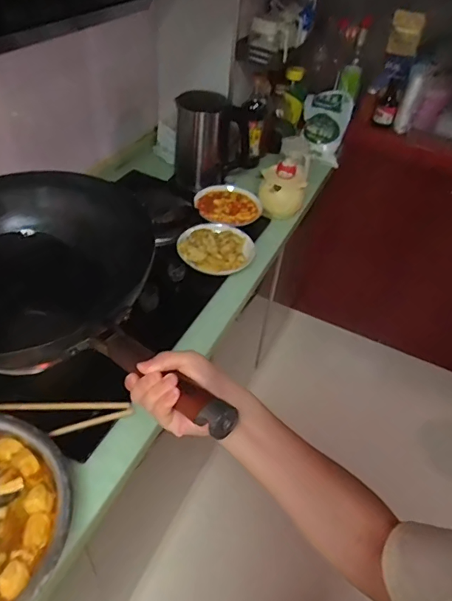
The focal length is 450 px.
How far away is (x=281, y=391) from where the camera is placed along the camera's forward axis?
2358 millimetres

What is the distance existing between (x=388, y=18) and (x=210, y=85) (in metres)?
0.61

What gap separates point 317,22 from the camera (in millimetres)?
1376

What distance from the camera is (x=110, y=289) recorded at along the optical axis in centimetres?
69.1

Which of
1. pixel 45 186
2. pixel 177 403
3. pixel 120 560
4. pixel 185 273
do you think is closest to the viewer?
pixel 177 403

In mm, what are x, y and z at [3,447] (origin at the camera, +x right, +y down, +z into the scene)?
(-306, 202, 636)

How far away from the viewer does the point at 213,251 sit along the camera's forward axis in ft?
3.31

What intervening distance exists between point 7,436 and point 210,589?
102.7cm

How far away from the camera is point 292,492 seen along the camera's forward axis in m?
0.43

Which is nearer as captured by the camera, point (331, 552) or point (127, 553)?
point (331, 552)

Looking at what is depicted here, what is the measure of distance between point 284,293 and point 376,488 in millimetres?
1137

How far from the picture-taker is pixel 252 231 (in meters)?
1.18

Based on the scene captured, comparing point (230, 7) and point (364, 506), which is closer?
point (364, 506)

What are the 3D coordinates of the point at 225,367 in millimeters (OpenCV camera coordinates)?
(-1, 335, 2277)

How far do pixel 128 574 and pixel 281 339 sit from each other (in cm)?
124.4

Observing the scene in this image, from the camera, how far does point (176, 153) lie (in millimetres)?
1324

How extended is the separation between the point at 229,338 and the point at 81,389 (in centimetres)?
150.6

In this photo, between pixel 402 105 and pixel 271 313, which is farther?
pixel 271 313

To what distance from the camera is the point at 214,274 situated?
1.00 meters

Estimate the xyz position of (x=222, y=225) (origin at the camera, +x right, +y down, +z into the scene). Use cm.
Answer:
(-0.8, -18.5, 110.3)

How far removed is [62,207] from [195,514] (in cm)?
109.5

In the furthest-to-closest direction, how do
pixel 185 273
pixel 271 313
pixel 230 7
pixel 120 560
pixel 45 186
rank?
1. pixel 271 313
2. pixel 120 560
3. pixel 230 7
4. pixel 185 273
5. pixel 45 186

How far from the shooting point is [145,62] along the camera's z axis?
1299mm
